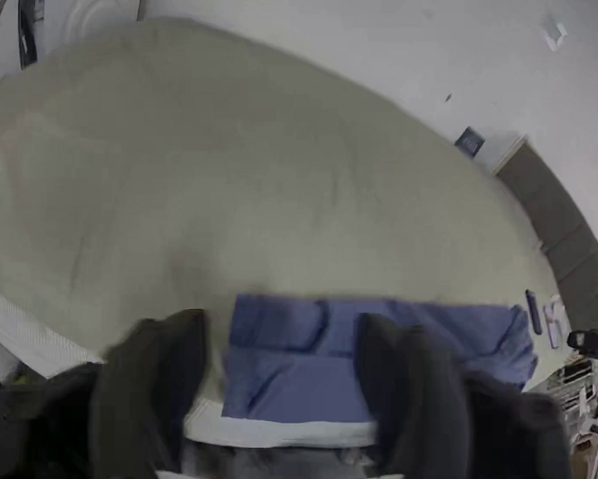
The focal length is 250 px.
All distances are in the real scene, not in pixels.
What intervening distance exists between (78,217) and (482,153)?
1775mm

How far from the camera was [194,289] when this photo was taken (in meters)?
0.226

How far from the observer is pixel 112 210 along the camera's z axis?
22.1 cm

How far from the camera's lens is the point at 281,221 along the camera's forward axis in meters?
0.316

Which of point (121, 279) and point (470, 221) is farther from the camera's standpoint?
point (470, 221)

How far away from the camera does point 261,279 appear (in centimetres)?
26.3

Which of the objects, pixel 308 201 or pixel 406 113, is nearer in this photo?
pixel 308 201

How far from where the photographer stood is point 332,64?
3.079ft

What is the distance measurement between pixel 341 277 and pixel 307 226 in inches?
3.18

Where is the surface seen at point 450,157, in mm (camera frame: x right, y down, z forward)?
(659, -329, 900)

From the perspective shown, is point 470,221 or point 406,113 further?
point 406,113

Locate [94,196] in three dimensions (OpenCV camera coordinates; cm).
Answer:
(-23.4, -4.3, 21.6)

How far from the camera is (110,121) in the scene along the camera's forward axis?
275 mm

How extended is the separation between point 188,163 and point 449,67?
1.278 m

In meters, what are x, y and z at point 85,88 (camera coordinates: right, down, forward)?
(-0.398, -0.271, 0.283)

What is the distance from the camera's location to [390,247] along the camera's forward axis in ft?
1.248

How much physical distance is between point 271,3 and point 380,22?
0.486m

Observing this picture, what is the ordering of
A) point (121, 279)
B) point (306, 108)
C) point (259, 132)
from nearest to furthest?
1. point (121, 279)
2. point (259, 132)
3. point (306, 108)

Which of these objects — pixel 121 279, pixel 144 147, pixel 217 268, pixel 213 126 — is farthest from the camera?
pixel 213 126

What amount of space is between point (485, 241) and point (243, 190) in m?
0.662

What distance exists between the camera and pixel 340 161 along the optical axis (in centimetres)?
45.5

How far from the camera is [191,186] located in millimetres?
285

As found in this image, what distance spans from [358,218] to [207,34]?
0.903 m
